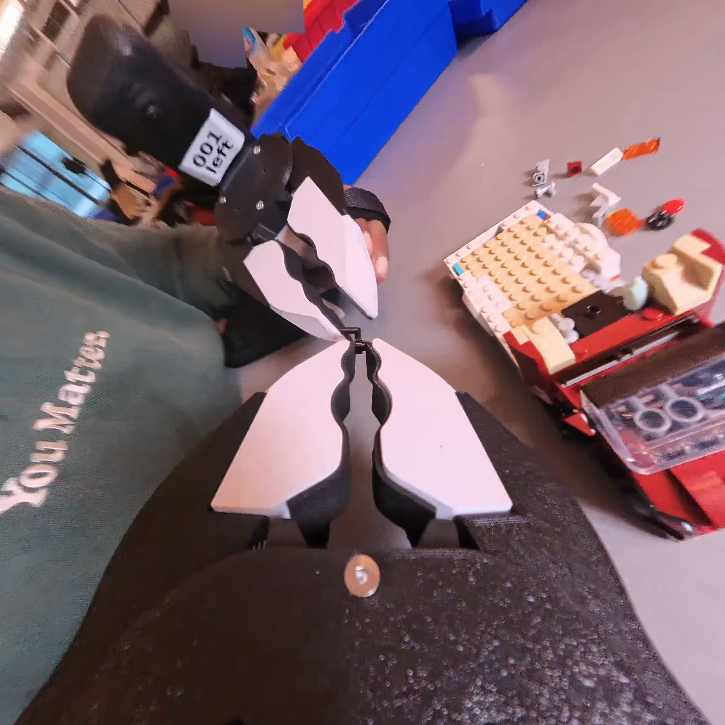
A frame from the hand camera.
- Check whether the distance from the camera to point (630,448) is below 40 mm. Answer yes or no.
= No
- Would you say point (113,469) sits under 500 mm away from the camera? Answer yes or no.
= Yes
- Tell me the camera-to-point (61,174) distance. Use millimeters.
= 4130
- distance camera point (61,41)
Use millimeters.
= 3964
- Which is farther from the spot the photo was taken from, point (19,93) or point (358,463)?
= point (19,93)
